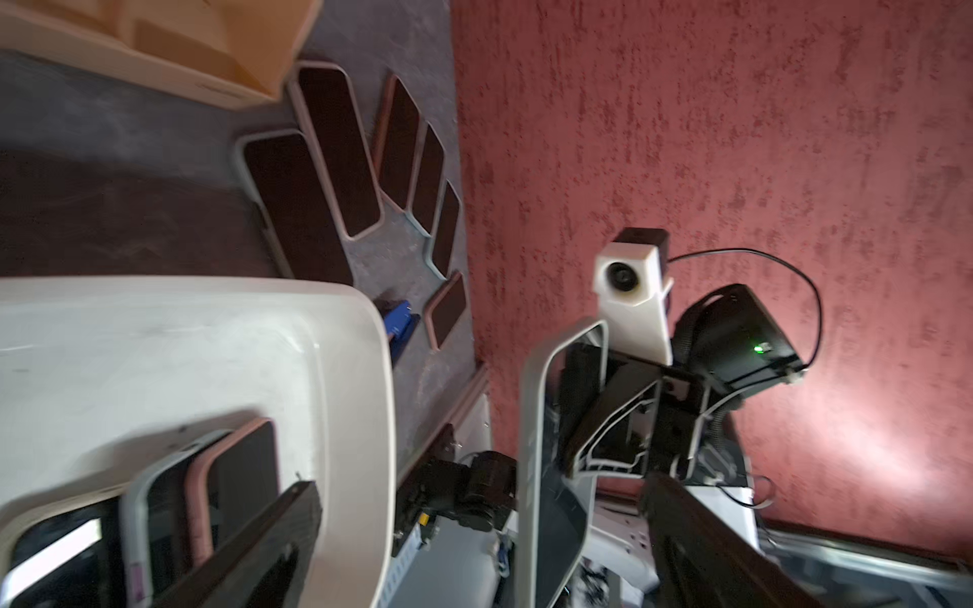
What horizontal-and-vertical displacement aligns the gripper with the phone at <319, 87>? Report lengths in millimeters. Just the number. Use signs: + is right and up. -151, +111
gripper to the storage box at <211, 51>: go left or go right? left
tcp to the storage box at <211, 51> along the approach axis, how far
Report lengths in millimeters. Just the number. 214
Distance from the jaw tips to the phone at <319, 87> along the approach axis? Report lengths in millimeters. Just the number. 302
